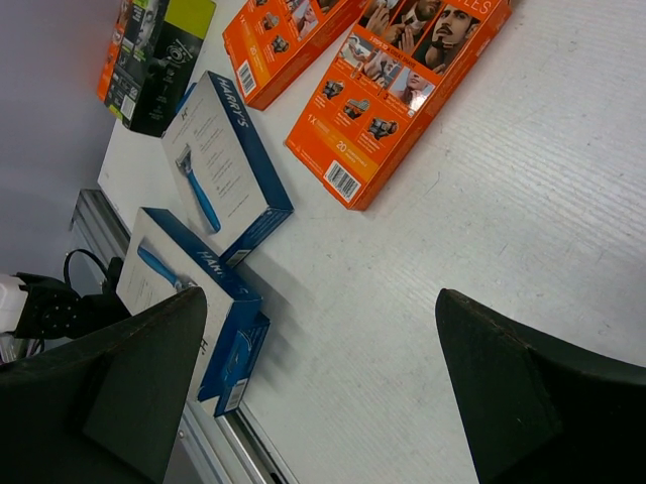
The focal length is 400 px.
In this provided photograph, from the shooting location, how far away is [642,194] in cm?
21.6

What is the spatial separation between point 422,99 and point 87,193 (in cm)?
65.5

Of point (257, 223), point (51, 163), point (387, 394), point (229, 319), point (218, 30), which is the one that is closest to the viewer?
point (387, 394)

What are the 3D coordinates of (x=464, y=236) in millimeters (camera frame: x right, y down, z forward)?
(101, -3, 277)

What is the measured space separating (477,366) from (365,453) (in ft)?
0.832

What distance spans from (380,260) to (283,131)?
0.555ft

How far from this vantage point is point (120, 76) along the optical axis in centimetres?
51.4

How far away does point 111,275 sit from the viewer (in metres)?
0.605

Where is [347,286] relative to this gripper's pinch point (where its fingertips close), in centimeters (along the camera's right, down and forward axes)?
(2.6, 2.1, 18.9)

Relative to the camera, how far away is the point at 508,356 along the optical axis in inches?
3.53

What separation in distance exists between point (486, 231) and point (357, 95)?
141 millimetres

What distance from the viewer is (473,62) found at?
27.3cm

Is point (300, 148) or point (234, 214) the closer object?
point (300, 148)

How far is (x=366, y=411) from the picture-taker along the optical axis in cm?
32.1

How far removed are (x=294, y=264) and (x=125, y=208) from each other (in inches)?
14.33

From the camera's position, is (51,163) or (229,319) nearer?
(229,319)

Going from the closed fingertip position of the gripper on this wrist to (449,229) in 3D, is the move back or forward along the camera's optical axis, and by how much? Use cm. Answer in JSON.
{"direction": "forward", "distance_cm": 13.5}

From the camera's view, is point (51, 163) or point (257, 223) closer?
point (257, 223)

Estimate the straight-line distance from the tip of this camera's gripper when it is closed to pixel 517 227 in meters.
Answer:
0.170

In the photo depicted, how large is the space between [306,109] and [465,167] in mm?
145

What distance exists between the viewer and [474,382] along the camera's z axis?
10.9cm

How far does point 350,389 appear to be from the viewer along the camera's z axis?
0.332m

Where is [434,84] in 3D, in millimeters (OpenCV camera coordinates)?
(77, -107, 269)

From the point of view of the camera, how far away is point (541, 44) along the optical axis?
0.250 metres

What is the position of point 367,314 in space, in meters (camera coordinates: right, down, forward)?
(0.038, 0.060, 0.325)

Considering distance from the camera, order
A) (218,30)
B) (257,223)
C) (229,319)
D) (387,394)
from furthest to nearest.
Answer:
(218,30), (257,223), (229,319), (387,394)

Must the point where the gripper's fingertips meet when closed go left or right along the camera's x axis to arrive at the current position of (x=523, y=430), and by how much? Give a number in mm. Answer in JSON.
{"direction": "right", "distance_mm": 46}
